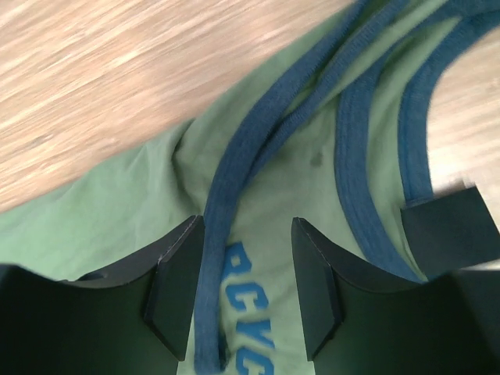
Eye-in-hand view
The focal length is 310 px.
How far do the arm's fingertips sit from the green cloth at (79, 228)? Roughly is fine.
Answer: 0.14 m
